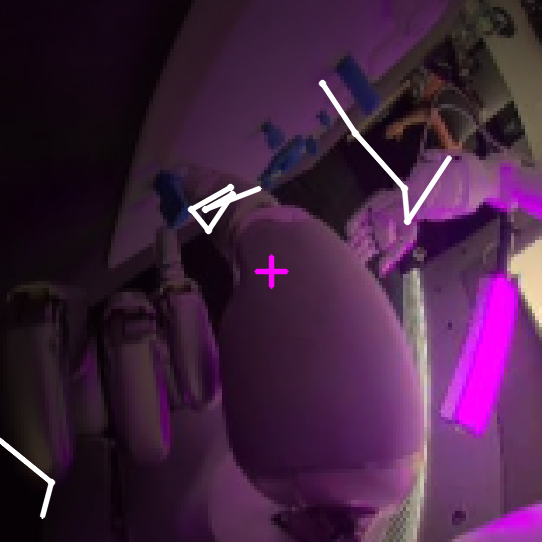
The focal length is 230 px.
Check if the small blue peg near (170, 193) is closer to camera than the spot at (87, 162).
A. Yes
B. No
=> B. No
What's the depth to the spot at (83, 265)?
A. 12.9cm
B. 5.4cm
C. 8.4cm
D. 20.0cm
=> A. 12.9cm
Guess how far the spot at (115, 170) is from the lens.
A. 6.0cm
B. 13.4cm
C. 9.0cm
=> C. 9.0cm
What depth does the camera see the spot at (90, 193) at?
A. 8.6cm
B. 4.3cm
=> A. 8.6cm
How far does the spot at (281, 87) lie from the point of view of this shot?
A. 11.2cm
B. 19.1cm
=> A. 11.2cm
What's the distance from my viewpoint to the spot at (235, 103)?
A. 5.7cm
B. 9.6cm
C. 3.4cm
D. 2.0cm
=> B. 9.6cm
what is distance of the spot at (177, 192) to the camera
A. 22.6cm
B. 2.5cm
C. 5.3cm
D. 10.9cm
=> D. 10.9cm
